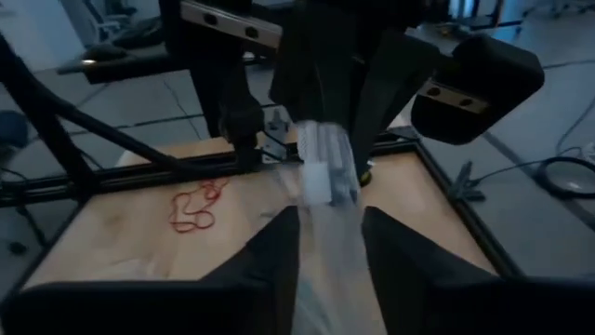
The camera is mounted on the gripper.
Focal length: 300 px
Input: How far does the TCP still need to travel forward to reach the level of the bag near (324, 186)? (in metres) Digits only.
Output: 0.011
